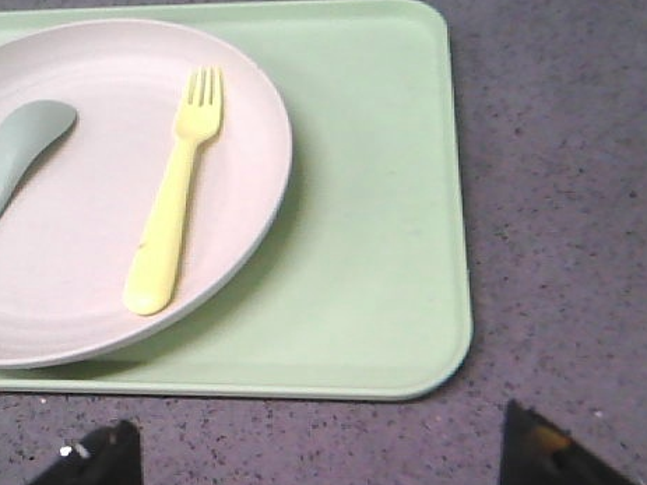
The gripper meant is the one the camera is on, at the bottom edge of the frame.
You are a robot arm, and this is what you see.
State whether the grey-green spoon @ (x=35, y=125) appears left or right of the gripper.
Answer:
Left
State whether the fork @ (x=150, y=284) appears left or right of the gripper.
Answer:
Left
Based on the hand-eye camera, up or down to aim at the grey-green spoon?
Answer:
Up
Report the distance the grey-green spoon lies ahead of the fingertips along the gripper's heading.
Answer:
279 millimetres
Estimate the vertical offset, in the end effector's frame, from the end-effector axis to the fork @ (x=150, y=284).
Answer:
Down 41 millimetres
